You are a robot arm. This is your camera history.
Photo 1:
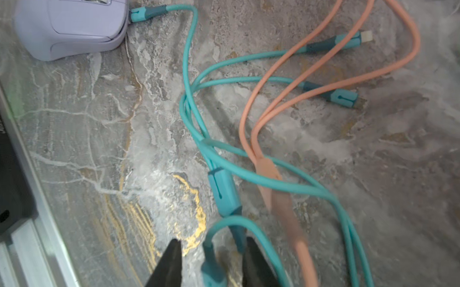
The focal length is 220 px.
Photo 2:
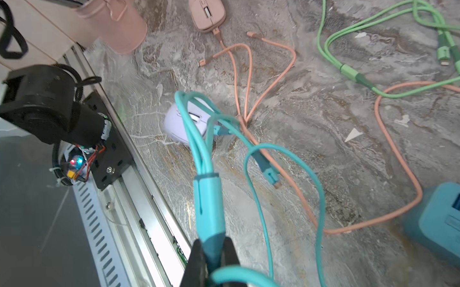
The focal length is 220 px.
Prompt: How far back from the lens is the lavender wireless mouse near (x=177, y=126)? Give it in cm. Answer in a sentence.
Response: From the viewpoint of this photo, the lavender wireless mouse near (x=177, y=126) is 29.2 centimeters away.

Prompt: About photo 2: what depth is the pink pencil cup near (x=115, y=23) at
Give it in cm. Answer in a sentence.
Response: Looking through the camera, the pink pencil cup near (x=115, y=23) is about 37.4 centimeters away.

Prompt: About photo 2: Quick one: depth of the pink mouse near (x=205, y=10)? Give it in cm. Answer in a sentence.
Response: The pink mouse near (x=205, y=10) is at a depth of 35.9 centimeters.

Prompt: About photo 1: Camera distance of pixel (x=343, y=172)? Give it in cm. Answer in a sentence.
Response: Looking through the camera, pixel (x=343, y=172) is about 14.0 centimeters away.

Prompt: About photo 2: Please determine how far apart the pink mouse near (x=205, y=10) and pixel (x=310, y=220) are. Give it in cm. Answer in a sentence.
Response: The Euclidean distance from the pink mouse near (x=205, y=10) to pixel (x=310, y=220) measures 34.0 centimeters.

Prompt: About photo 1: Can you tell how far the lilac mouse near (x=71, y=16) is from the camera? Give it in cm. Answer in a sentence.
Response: The lilac mouse near (x=71, y=16) has a depth from the camera of 15.4 centimeters.

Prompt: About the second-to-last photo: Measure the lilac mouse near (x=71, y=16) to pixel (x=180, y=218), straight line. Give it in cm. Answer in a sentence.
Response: As the crow flies, the lilac mouse near (x=71, y=16) to pixel (x=180, y=218) is 16.8 centimeters.

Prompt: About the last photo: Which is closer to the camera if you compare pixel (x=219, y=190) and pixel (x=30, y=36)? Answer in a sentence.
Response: Depth-wise, of pixel (x=219, y=190) and pixel (x=30, y=36), the nearer is pixel (x=219, y=190).

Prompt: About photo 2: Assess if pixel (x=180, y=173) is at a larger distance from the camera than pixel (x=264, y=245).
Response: Yes

